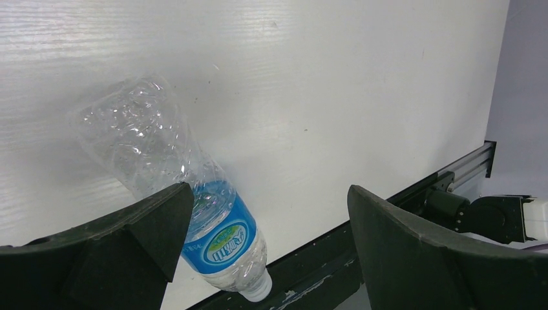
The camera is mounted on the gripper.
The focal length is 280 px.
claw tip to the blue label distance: 3.3 in.
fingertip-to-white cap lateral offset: Left: 0.6 in.
